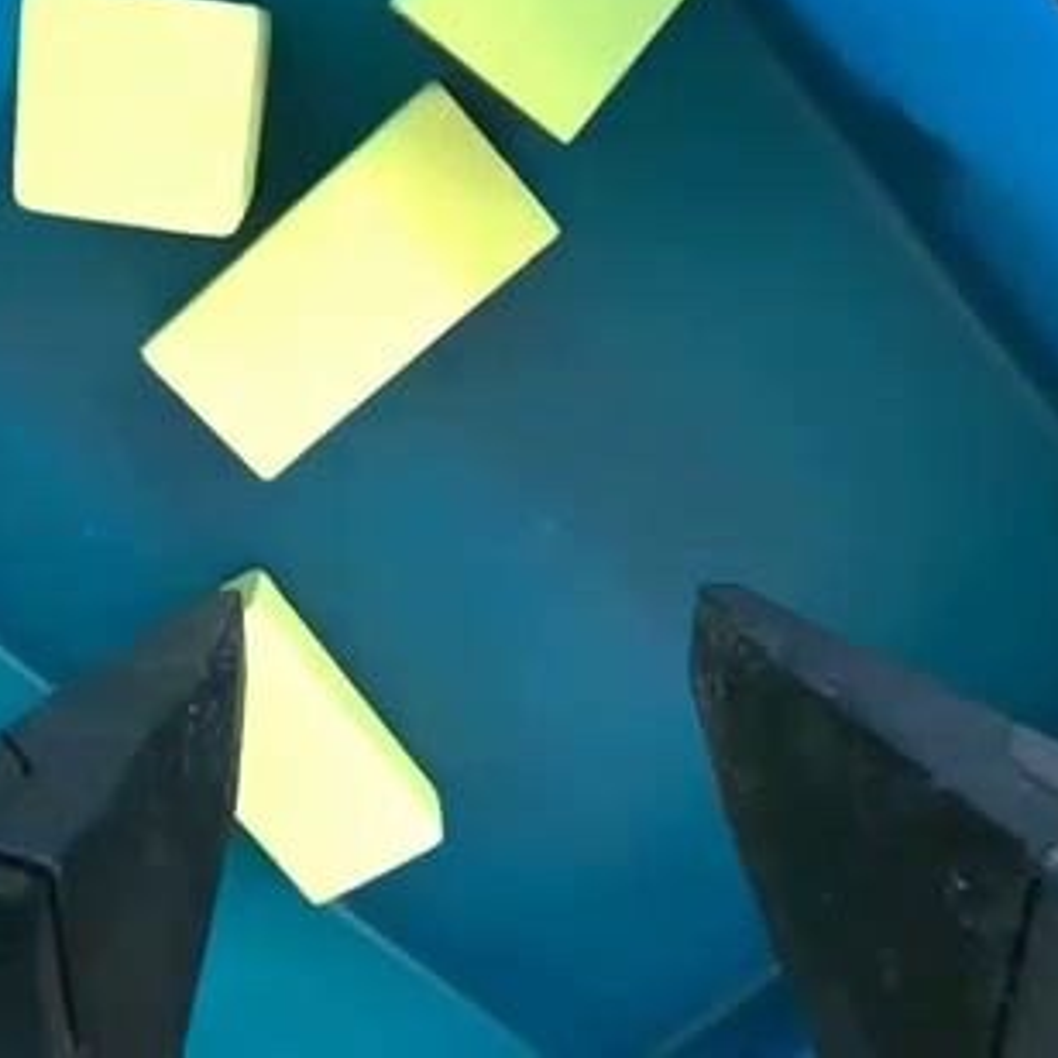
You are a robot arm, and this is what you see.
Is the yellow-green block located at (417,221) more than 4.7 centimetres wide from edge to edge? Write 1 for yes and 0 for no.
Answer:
0
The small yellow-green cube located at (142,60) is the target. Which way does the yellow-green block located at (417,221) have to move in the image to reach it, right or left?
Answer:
Left.
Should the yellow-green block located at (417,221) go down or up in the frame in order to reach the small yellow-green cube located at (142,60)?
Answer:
Up.
